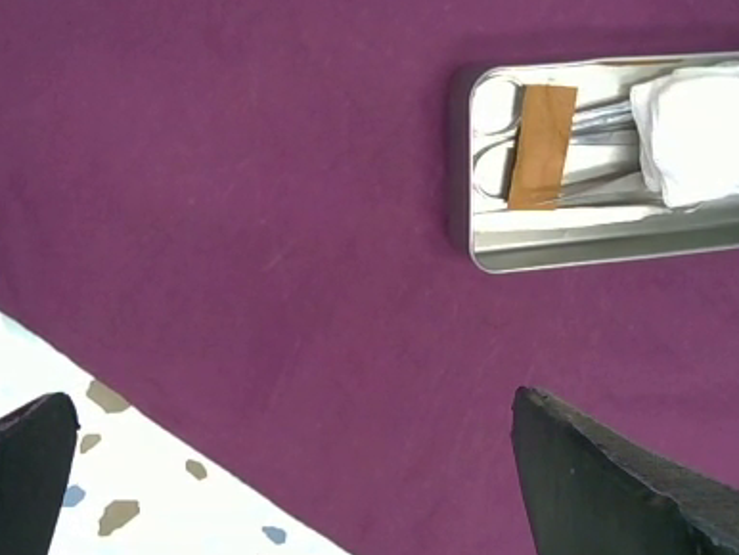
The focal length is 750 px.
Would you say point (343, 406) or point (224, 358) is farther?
point (343, 406)

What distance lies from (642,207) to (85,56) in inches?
10.26

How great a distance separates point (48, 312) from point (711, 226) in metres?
0.317

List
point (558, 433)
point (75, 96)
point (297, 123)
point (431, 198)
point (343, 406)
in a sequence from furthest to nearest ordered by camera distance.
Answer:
point (343, 406) > point (431, 198) > point (297, 123) > point (75, 96) > point (558, 433)

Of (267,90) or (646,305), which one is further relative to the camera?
(646,305)

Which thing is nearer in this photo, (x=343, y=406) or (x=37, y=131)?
(x=37, y=131)

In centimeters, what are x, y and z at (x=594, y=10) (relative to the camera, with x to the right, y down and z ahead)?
(9.7, -11.6, 32.6)

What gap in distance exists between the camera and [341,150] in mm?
322

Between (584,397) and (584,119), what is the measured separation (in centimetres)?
14.5

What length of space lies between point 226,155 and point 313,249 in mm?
57

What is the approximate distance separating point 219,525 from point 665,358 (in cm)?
24.7

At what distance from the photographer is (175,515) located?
0.367 m

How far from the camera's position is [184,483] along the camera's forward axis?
0.362 m

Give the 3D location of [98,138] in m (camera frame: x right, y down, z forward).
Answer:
(-0.110, -0.056, 0.297)

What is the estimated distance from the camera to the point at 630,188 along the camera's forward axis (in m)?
0.360

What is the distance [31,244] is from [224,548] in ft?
0.602

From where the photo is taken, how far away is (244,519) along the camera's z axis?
37.7cm

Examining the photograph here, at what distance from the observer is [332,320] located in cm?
34.8

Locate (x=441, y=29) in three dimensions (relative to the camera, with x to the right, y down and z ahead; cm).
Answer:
(3.0, -10.4, 31.4)

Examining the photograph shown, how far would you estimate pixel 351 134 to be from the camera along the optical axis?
0.320 meters

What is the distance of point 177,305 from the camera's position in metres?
0.328

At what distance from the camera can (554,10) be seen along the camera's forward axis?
1.057ft

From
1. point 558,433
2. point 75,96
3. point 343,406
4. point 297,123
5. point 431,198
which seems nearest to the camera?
point 558,433
